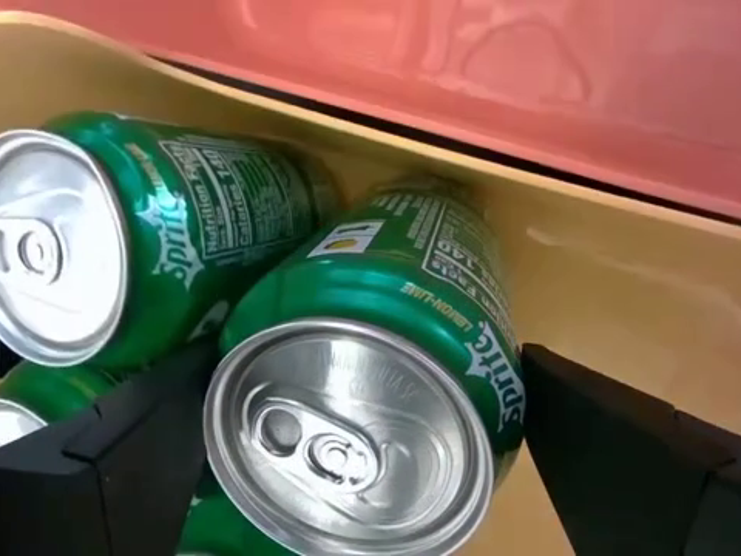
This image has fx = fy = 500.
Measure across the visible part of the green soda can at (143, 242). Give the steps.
Real span ≈ 5.7 cm
Endpoints: (141, 363), (147, 122)
Apparent span = sqrt((147 - 141)^2 + (363 - 122)^2) = 241 px
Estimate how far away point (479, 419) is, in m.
0.079
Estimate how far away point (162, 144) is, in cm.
11.6
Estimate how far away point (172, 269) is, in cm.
10.9
